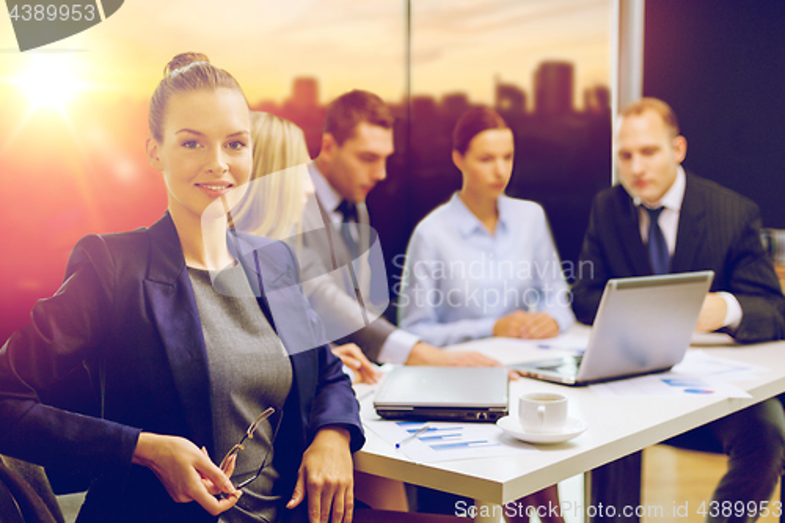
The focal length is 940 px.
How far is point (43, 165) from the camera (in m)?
1.641
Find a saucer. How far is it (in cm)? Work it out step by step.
Pixel: (542, 435)
Opposite edges: (496, 424), (581, 432)
Size in the image = √((581 - 496)² + (432 - 424)²) = 85 px
Actual size ≈ 14.2 cm
Distance = focal length × actual size / size in the image = 940 × 14.2 / 85 = 157.0 cm
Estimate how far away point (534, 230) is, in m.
3.011
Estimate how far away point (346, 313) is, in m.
2.243
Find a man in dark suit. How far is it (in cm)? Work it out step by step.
Pixel: (357, 239)
Opposite edges: (335, 101), (382, 362)
Size in the image = √((382 - 335)² + (362 - 101)²) = 265 px
Actual size ≈ 69.5 cm
Distance = focal length × actual size / size in the image = 940 × 69.5 / 265 = 246.5 cm
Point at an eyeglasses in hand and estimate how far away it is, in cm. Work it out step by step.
Pixel: (247, 437)
Opposite edges: (234, 487), (273, 407)
Size in the image = √((273 - 234)² + (487 - 407)²) = 89 px
Actual size ≈ 14.3 cm
Distance = focal length × actual size / size in the image = 940 × 14.3 / 89 = 151.0 cm
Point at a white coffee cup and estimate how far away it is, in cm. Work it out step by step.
Pixel: (542, 412)
Opposite edges: (518, 412), (565, 412)
Size in the image = 565 - 518 = 47 px
Actual size ≈ 7.7 cm
Distance = focal length × actual size / size in the image = 940 × 7.7 / 47 = 154.0 cm
